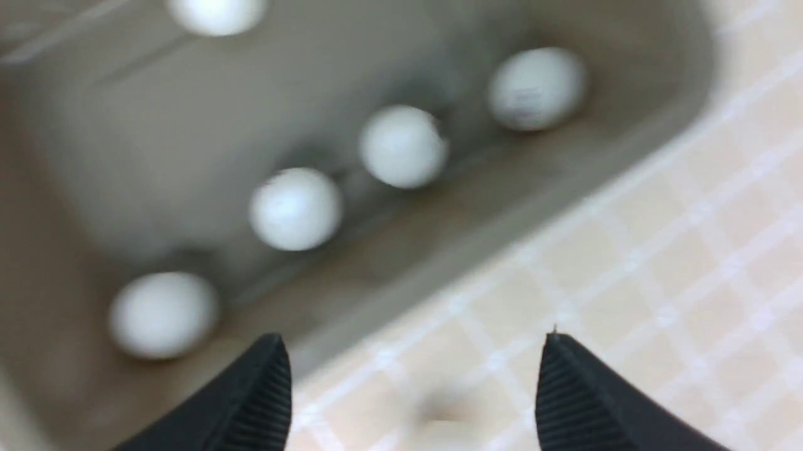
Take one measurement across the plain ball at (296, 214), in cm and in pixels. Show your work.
Physical size ≈ 4.0 cm
Opposite edges: (296, 168), (296, 250)
Size in the image = 250 − 168 = 82 px
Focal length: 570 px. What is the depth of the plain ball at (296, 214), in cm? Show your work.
Distance from the camera = focal length × physical size ÷ size in the image = 570 × 4.0 ÷ 82 = 27.8 cm
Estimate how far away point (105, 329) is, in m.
0.249
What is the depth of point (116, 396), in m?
0.231
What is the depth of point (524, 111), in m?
0.288
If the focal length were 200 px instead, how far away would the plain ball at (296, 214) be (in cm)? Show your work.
Distance from the camera = focal length × physical size ÷ size in the image = 200 × 4.0 ÷ 82 = 9.8 cm
